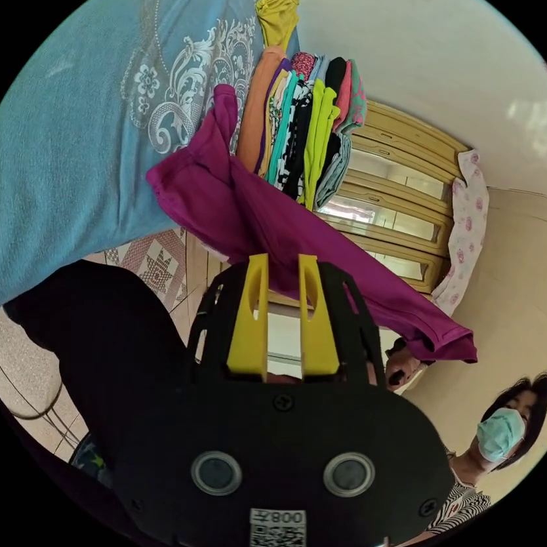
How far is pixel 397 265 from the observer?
1.994 m

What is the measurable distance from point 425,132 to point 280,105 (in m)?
2.081

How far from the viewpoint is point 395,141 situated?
53.00 inches

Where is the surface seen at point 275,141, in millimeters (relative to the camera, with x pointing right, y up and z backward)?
(3, 425, -505)

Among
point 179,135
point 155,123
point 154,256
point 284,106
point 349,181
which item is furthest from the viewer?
point 349,181

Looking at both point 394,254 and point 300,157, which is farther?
point 394,254

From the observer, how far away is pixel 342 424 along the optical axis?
4.2 centimetres

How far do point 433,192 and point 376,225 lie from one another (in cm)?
86.7

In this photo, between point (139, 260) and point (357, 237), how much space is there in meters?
2.053

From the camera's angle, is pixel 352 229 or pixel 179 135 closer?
pixel 179 135

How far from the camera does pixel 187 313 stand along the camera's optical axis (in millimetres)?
1952

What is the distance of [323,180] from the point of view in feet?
3.509

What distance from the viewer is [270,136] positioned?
0.496 meters

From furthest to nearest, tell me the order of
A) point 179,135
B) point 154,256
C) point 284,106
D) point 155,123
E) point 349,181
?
point 349,181 > point 154,256 > point 284,106 > point 179,135 > point 155,123

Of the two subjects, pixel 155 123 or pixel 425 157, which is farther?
pixel 425 157

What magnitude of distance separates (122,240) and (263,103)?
583mm

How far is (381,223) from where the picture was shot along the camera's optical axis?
1.806m

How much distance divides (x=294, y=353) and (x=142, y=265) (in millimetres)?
2008

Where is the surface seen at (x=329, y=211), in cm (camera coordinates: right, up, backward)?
(59.7, 66.0, -184.6)

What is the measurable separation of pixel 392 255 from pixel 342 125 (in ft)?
4.986

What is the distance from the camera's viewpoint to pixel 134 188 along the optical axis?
197 millimetres

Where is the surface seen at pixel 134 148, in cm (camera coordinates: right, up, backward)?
(-18.7, 16.1, -16.9)

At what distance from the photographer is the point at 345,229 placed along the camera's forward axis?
6.079 ft
